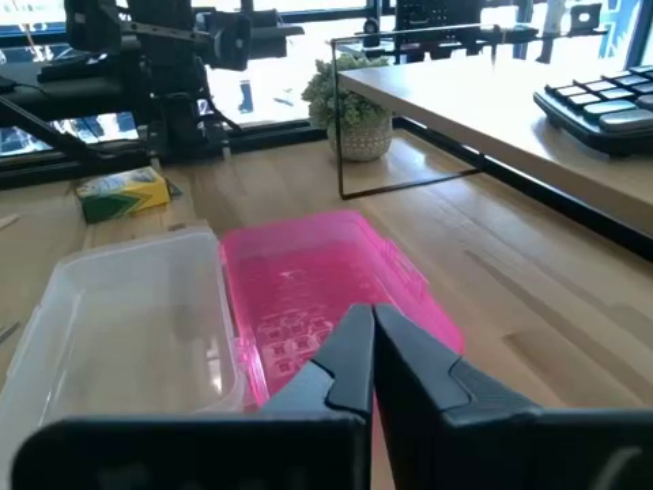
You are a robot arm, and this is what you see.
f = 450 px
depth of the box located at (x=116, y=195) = 51.0 centimeters.
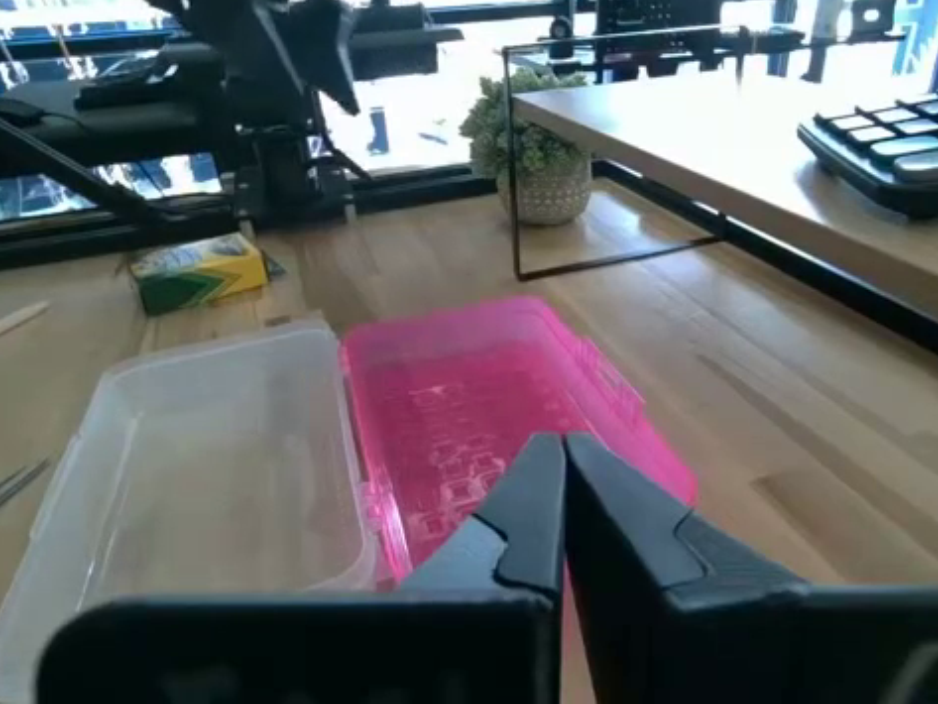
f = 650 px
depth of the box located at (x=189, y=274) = 51.1 centimeters.
